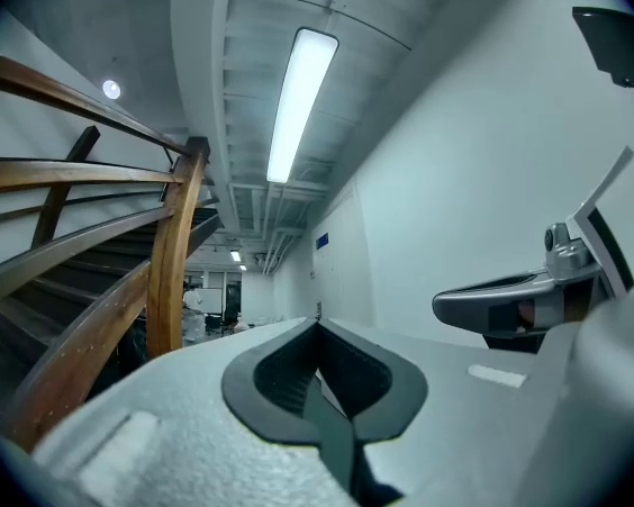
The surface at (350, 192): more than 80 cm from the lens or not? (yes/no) Yes.
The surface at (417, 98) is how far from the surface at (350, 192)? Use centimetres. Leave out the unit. 82
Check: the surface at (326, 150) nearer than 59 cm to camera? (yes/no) No.
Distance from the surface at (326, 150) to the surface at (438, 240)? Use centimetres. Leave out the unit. 132
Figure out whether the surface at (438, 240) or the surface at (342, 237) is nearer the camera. surface at (438, 240)
